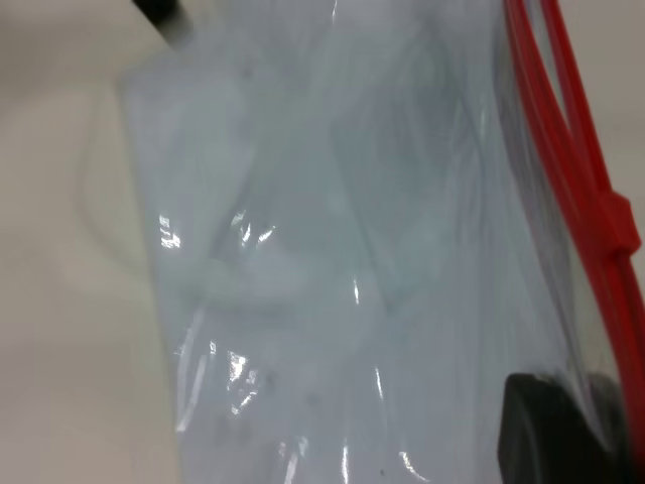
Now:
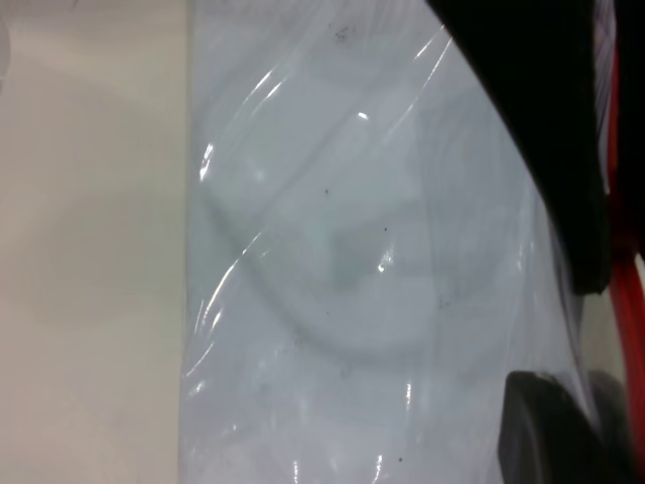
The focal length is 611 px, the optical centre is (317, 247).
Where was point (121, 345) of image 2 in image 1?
[30, 444]
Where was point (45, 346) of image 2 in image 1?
out of view
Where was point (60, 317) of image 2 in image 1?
out of view
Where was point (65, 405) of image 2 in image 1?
out of view
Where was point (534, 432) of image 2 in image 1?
on the gripper
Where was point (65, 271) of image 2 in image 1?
out of view
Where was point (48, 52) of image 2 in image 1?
out of view
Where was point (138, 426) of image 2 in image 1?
out of view
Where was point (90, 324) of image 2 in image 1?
out of view
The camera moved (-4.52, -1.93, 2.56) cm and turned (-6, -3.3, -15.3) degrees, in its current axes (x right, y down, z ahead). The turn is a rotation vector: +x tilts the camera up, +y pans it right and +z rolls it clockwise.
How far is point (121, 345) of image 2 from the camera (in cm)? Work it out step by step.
Match in image 1: (30, 444)
Lens distortion: small
Without the rotation = (30, 444) rotated by (6, 3.3, 15.3) degrees = (46, 299)
Shift in x = 46 - 121 = -75 px
Pixels from centre = 46 - 317 = -271 px
Depth = (focal length × move right - pixels from centre × move ahead) / shift = (611 × (-4.52) - (-271) × 2.56) / (-75) = (-2761.72 - (-693.76)) / (-75) = -2067.96 / (-75) = 27.6 cm
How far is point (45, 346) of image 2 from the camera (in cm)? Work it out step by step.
Match in image 1: out of view, so can't triangulate
Estimated depth ≈ 29.0 cm
